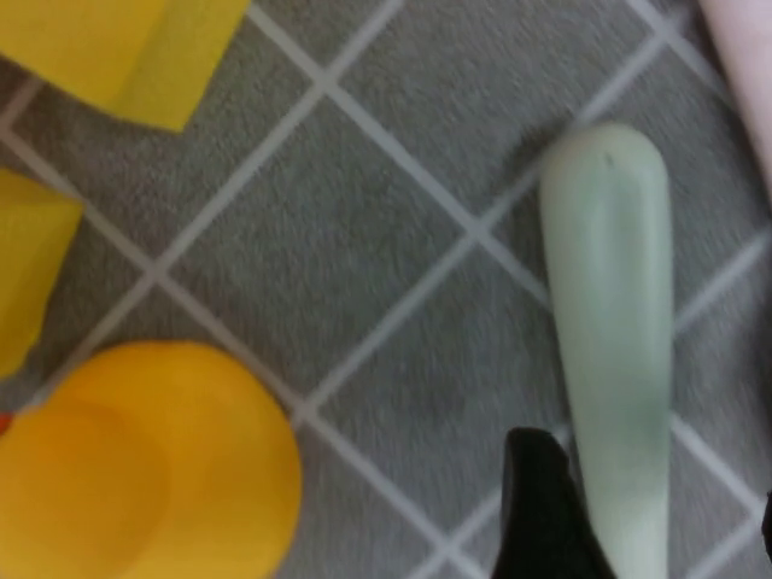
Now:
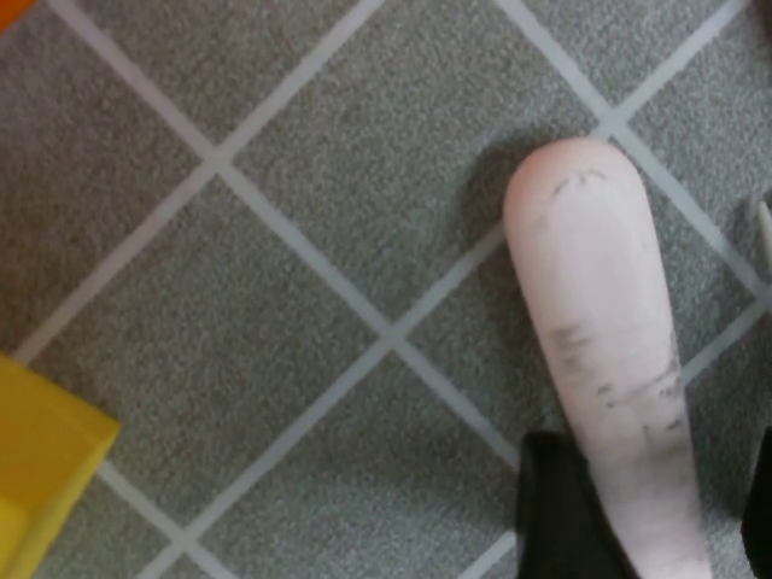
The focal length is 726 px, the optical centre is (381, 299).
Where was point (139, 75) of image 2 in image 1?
out of view
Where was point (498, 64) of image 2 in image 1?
out of view
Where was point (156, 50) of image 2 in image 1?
out of view
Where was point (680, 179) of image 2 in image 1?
out of view
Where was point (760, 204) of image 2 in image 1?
out of view
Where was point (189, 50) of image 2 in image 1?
out of view
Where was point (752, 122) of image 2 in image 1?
out of view
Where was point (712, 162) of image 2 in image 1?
out of view
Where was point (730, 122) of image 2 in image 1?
out of view
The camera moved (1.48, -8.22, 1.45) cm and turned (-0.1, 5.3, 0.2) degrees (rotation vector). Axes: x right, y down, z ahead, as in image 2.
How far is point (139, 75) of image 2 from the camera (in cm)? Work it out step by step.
Match in image 1: out of view, so can't triangulate
Estimated depth: about 11.6 cm
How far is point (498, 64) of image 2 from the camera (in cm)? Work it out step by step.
Match in image 1: out of view, so can't triangulate
Estimated depth: about 12.0 cm
